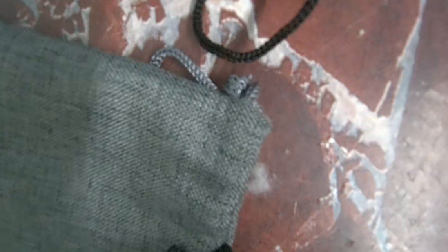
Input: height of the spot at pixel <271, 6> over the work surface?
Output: 0.0 centimetres.
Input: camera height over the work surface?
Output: 9.6 centimetres.
